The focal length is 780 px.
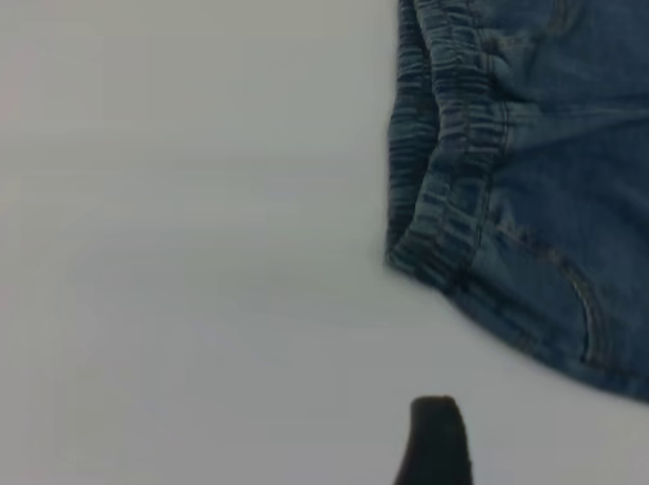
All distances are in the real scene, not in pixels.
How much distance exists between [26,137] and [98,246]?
82 mm

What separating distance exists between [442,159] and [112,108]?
199mm

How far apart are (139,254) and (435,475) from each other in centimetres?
36.6

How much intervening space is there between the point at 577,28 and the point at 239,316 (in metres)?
0.282

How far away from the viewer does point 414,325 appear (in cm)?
43.6

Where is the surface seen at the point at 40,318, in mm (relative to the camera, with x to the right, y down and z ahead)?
(-150, 41, 427)

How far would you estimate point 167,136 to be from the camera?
47.6 cm

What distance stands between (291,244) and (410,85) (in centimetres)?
12.9

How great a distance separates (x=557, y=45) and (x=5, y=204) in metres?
0.343

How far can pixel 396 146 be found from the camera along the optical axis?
47.7 centimetres

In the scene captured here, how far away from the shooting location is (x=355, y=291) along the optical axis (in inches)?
17.42

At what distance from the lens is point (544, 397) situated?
421 millimetres

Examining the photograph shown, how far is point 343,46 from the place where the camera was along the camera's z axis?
0.509m

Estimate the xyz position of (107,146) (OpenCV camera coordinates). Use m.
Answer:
(-0.126, -0.056, 0.471)

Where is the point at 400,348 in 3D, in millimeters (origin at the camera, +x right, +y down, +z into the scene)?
(42, 59, 430)

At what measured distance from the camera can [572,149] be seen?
471mm

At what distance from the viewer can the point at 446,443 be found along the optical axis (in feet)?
0.350

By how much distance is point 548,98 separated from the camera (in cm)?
48.5
